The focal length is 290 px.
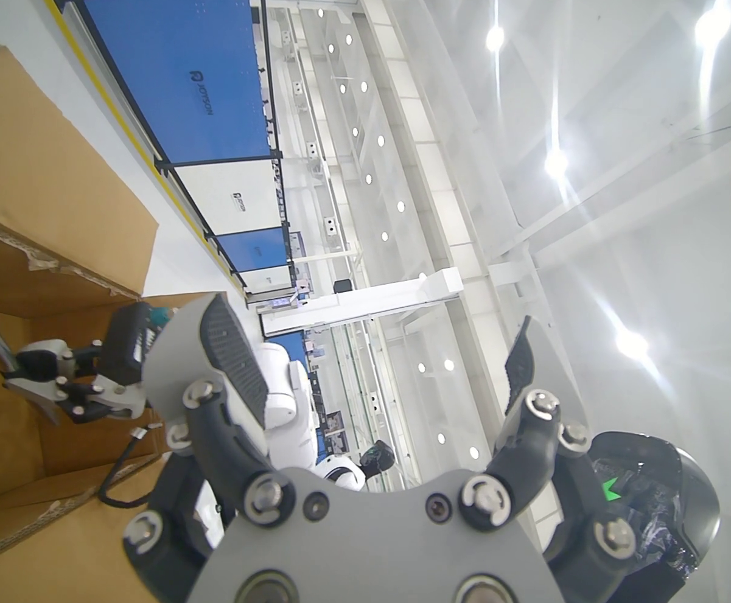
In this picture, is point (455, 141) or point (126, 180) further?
point (455, 141)

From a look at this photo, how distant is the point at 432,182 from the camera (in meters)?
5.49

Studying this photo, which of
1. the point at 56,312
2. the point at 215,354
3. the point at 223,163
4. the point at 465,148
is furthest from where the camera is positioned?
the point at 465,148

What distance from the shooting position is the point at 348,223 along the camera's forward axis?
779.3cm

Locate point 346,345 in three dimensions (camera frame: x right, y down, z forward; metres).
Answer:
(-0.489, 1.190, 7.832)

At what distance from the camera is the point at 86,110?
1604 millimetres

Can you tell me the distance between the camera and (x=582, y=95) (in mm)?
3366

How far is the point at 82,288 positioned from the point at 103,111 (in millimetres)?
2273

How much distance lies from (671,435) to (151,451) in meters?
5.05

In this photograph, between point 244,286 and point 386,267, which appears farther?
point 386,267

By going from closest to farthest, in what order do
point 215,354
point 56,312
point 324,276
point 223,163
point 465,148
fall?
point 215,354 → point 56,312 → point 223,163 → point 465,148 → point 324,276

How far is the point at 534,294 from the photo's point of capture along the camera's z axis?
14.944 feet

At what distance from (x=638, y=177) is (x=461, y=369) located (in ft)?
13.27

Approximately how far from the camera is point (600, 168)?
3404 millimetres

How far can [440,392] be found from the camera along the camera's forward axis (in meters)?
6.30

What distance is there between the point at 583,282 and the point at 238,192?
4.54 meters

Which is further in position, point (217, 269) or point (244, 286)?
point (244, 286)

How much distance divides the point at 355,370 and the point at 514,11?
755.8 centimetres

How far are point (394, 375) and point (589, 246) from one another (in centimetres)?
505.9

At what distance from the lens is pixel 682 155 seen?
8.719ft

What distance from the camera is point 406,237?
6517mm

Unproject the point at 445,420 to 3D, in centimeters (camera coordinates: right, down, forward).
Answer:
(176.3, 262.7, 633.2)

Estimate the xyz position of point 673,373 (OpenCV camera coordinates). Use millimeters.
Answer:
(3610, 857, 3051)
